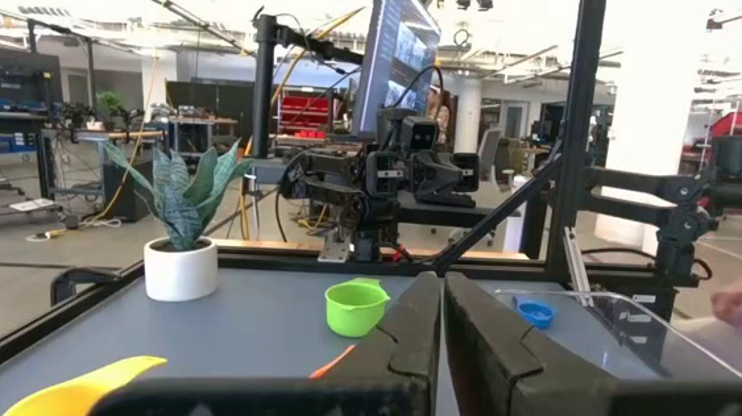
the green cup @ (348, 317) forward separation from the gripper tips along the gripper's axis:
35.4 cm.
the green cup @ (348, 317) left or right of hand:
Left.
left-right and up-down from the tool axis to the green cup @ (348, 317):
Left by 7.8 cm and down by 24.0 cm.
